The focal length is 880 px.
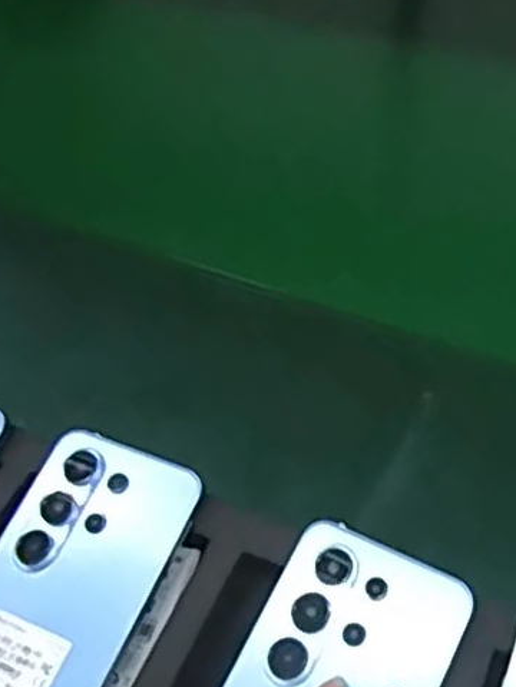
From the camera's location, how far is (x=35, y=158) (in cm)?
145.9

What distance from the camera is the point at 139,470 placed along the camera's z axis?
0.41m

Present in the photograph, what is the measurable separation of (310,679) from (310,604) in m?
0.03

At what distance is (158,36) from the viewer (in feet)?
4.40

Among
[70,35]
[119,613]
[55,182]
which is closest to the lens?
[119,613]

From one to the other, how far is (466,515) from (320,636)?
10.3cm

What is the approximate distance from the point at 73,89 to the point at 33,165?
163 mm

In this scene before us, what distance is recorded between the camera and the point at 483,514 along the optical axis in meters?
0.41

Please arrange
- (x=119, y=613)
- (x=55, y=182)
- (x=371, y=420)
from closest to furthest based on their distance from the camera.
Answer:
(x=119, y=613), (x=371, y=420), (x=55, y=182)

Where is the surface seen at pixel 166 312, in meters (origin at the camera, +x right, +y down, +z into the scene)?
(-0.051, -0.018, 0.520)

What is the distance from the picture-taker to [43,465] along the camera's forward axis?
1.404 ft

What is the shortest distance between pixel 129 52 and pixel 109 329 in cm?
93.9

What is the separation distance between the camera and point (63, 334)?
0.53 meters

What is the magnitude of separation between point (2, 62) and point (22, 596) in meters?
1.06

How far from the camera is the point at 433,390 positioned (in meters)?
0.46

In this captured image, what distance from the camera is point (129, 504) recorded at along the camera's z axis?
1.332 feet

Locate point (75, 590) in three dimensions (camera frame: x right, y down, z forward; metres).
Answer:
(-0.078, 0.108, 0.393)

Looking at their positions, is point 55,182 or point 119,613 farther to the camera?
point 55,182

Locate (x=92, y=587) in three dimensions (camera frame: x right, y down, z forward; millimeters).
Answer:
(-71, 106, 392)

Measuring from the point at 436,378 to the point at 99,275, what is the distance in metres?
0.21

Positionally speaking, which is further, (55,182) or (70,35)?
(55,182)

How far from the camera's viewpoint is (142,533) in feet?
1.30

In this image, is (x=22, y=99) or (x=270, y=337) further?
(x=22, y=99)
